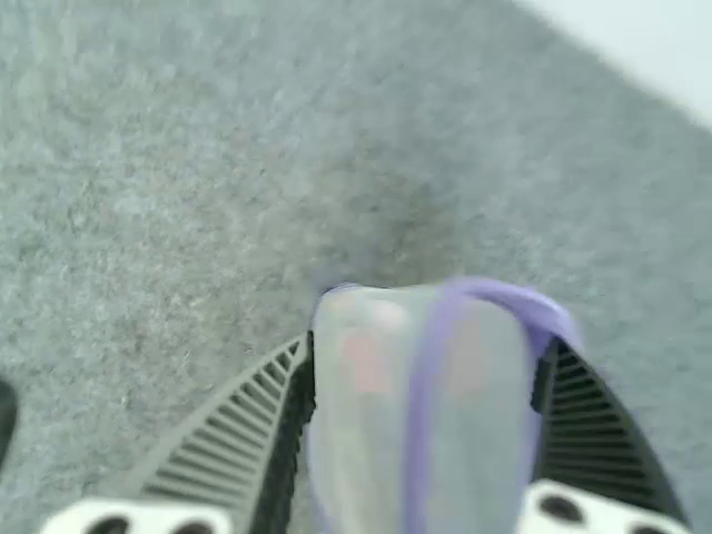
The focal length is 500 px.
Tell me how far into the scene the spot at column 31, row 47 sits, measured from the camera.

27.3 centimetres

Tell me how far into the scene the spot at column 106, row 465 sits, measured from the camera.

27.3 centimetres

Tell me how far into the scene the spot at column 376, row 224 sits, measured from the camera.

33.6 centimetres

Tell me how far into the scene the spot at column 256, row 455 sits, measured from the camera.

8.5 centimetres

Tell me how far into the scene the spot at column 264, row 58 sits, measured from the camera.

31.6 centimetres

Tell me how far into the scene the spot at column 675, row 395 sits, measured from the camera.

42.0 centimetres

